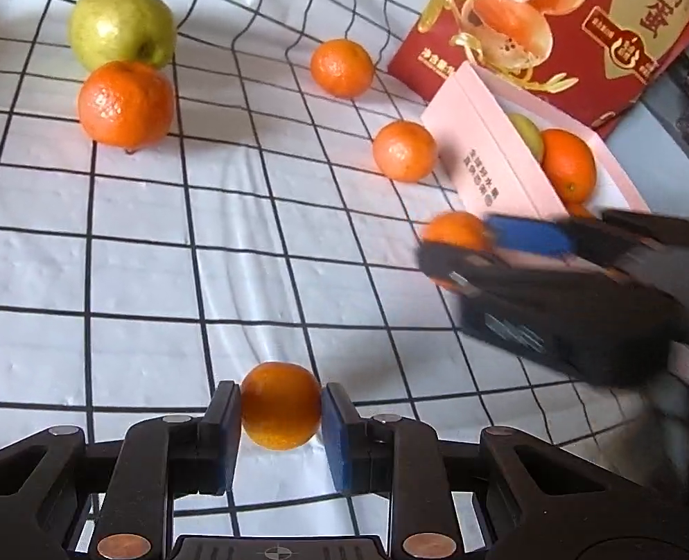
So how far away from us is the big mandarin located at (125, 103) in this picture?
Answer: 8.2 in
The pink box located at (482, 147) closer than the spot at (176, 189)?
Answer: no
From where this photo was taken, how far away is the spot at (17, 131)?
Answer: 8.3 in
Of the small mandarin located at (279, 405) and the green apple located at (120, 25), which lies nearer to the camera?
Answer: the small mandarin
